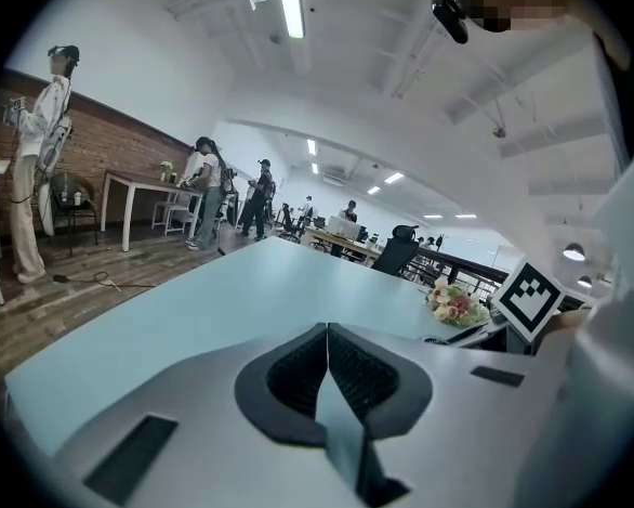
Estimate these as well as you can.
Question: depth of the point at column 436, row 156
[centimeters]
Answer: 212.5 centimeters, roughly.

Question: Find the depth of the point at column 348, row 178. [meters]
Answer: Depth: 4.450 meters.

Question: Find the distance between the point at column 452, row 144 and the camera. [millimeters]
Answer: Looks like 2037 millimeters.

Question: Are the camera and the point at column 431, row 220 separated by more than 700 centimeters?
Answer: no

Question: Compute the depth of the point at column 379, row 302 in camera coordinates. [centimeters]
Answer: Maybe 39.3 centimeters.

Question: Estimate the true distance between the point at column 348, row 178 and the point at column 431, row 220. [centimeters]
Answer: About 289.2 centimeters, straight-line.

